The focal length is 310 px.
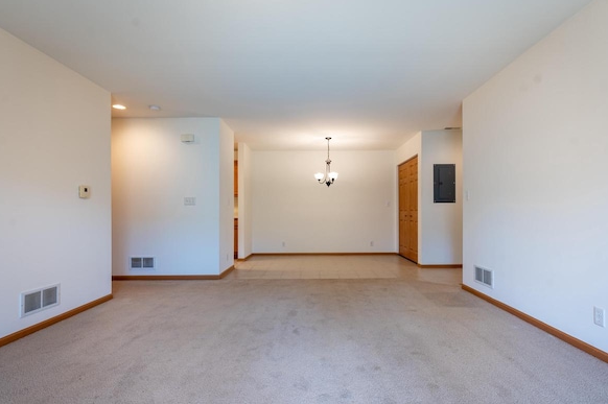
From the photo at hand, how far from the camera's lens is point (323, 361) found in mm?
2141

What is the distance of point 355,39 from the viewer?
105 inches

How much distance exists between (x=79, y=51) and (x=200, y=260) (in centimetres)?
307

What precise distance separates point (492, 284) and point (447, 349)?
5.11 feet

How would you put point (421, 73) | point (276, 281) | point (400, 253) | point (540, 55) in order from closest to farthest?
point (540, 55), point (421, 73), point (276, 281), point (400, 253)

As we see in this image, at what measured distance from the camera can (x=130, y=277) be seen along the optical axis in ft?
16.2

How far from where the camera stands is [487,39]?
8.75ft

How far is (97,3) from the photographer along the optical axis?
2.28 m

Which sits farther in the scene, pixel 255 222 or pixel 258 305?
pixel 255 222

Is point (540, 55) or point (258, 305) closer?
point (540, 55)

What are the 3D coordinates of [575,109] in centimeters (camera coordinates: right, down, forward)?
(213, -73, 236)

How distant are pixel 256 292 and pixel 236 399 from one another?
7.79ft

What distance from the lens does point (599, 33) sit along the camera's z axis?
2167 mm

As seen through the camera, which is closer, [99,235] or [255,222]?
[99,235]

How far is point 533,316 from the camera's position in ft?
9.12

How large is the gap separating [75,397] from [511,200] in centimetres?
389

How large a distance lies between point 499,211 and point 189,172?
14.2 ft

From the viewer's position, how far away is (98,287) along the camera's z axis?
3675 millimetres

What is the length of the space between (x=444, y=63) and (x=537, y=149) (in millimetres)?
1218

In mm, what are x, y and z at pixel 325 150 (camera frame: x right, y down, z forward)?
(539, -1259, 7585)

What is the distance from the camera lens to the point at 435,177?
19.0 ft

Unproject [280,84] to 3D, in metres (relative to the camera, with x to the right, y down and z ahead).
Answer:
(-0.27, -1.36, 3.58)

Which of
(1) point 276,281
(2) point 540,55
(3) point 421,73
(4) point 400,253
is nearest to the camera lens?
(2) point 540,55
